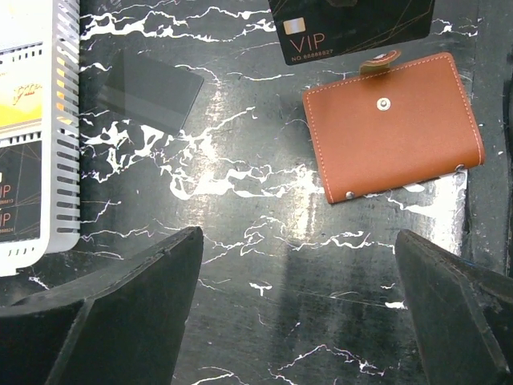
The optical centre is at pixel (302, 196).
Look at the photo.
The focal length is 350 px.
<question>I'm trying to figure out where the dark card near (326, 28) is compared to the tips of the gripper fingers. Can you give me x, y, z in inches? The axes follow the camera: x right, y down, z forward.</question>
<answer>(0.6, -4.3, 1.5)</answer>
